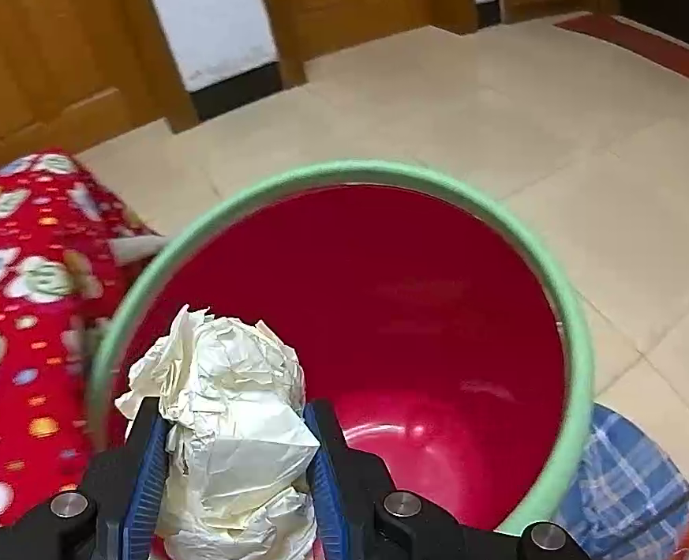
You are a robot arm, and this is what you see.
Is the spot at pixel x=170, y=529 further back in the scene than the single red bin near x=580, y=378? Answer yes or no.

No.

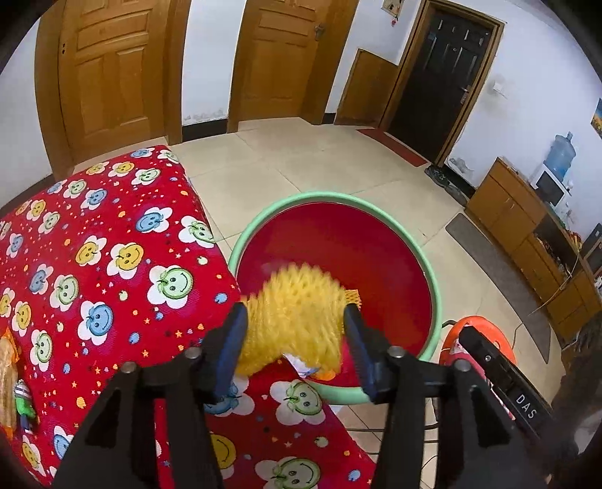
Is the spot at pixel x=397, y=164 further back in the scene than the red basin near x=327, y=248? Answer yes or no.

Yes.

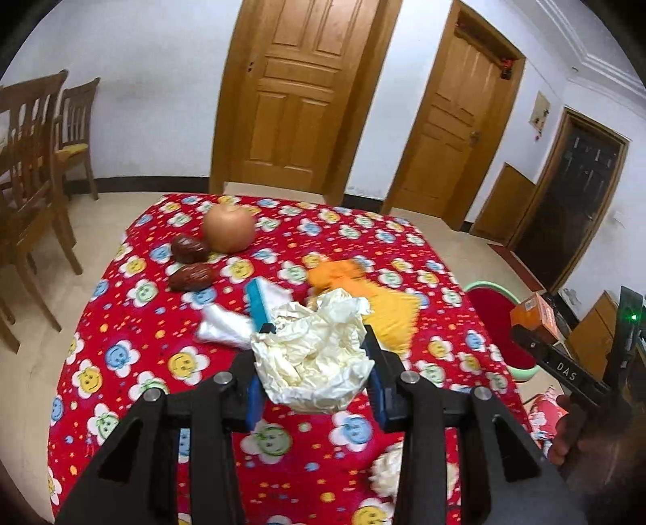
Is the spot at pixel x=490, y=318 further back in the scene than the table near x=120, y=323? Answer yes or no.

Yes.

